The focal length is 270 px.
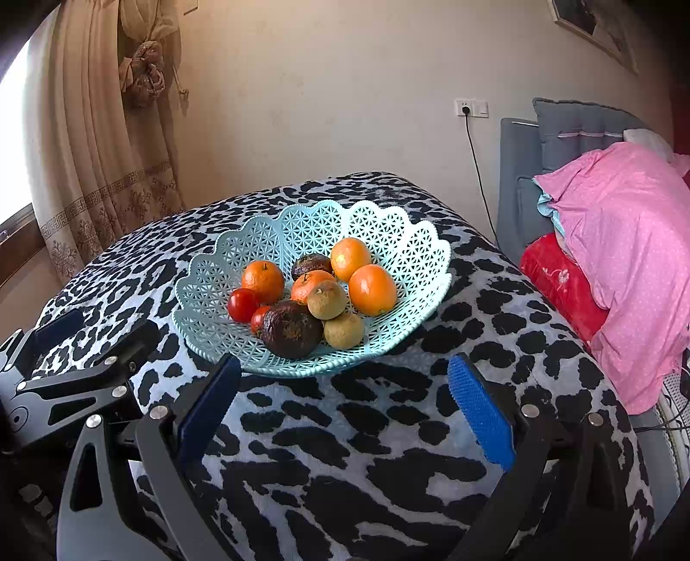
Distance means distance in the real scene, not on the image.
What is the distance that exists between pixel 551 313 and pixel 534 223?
1.095 m

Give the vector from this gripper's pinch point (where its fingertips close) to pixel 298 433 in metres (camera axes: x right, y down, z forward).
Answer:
(-0.027, 0.053, 0.009)

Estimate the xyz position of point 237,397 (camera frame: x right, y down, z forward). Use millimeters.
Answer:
(-73, 79, 162)

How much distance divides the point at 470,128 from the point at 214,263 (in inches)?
51.46

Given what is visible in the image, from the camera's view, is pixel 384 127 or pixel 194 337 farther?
pixel 384 127

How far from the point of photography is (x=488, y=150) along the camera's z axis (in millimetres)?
1068

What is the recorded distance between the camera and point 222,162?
114.1 centimetres

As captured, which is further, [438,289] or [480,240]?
[480,240]

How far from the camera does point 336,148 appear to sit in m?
1.116

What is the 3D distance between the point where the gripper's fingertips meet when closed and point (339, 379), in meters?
0.048

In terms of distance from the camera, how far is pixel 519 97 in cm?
88.0

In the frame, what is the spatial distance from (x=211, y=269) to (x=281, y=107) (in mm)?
1121

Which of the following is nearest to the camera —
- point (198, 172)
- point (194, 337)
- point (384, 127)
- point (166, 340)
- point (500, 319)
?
point (194, 337)

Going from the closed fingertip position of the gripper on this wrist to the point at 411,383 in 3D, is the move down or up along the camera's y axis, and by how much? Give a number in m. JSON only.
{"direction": "down", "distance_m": 0.028}

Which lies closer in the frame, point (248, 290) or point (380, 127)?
point (248, 290)

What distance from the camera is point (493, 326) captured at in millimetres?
183

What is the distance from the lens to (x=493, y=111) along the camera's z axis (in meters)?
0.954

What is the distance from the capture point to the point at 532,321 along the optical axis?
0.176m

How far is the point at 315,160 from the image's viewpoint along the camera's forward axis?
1.147m

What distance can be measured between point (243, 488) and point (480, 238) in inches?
12.97

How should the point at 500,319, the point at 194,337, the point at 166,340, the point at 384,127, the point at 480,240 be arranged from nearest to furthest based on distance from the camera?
the point at 194,337 < the point at 500,319 < the point at 166,340 < the point at 480,240 < the point at 384,127

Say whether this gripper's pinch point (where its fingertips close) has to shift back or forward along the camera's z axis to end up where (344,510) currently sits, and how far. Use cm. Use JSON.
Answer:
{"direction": "back", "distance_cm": 3.3}

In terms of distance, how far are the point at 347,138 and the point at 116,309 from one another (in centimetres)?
113.0

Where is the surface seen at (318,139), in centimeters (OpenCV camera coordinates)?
(-11.0, -66.0, 109.3)

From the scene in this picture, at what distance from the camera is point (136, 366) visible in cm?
10.1

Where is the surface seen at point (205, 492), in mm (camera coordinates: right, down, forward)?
(-79, 122, 103)

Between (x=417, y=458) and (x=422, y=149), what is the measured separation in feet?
4.156
